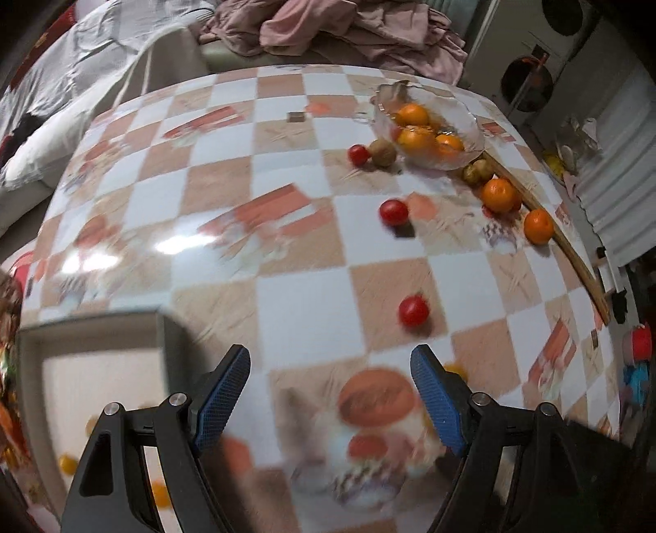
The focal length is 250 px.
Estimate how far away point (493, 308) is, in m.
0.18
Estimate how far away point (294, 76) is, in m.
0.28
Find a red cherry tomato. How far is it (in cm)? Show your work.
Pixel: (413, 310)
Opposite edges: (398, 316), (428, 306)
Size in pixels = sqrt((428 - 398)^2 + (316 - 306)^2) = 32 px
Physical size ≈ 2.1 cm
Distance from the camera = focal length * physical size / size in pixels = 250 * 2.1 / 32 = 16.4 cm
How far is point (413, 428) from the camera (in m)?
0.14
